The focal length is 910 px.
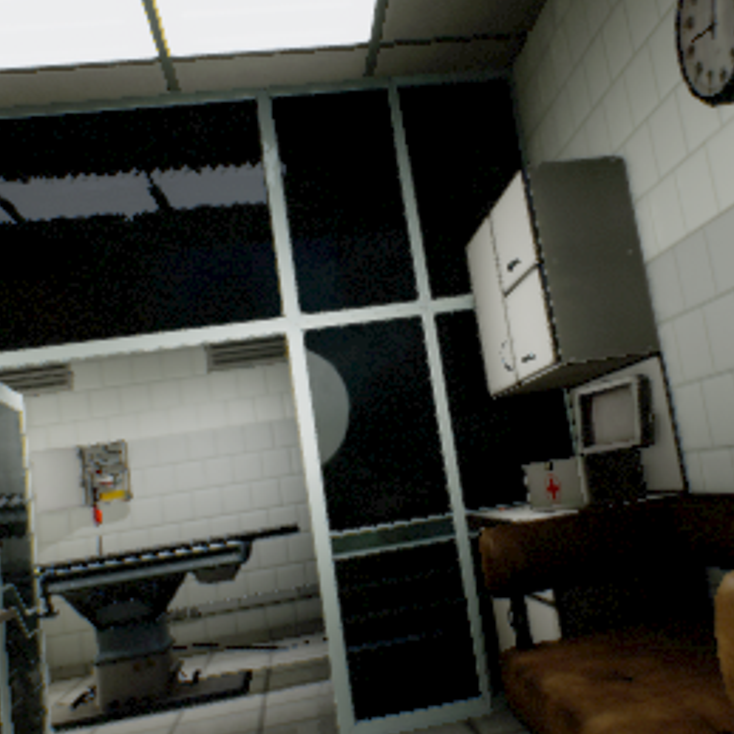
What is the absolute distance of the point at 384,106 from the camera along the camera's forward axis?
15.8 ft

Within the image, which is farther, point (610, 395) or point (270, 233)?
point (270, 233)

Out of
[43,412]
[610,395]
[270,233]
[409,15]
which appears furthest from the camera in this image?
[43,412]

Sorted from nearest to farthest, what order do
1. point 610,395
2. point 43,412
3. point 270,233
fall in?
point 610,395 < point 270,233 < point 43,412

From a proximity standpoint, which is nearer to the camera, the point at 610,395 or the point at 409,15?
the point at 610,395

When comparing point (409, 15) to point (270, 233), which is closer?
point (409, 15)

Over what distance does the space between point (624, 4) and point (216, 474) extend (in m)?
5.71

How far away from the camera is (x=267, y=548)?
799 centimetres

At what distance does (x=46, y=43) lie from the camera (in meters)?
4.08

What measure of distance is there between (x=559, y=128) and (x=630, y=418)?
1.50m

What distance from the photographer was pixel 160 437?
317 inches

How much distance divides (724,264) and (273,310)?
240 centimetres

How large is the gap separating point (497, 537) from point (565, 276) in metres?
1.04

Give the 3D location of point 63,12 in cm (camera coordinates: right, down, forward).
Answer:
(-125, -149, 385)

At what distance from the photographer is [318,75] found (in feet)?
15.4

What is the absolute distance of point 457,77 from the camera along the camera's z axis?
485 cm

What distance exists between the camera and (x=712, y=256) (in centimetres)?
294

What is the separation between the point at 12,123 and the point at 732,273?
3.59 metres

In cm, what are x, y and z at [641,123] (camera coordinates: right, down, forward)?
(105, -93, 334)

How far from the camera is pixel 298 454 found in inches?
320

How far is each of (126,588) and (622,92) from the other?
4416 mm

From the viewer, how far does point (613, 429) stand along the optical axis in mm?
3751

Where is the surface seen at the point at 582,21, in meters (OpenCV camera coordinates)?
(0.94, -1.49, 3.79)
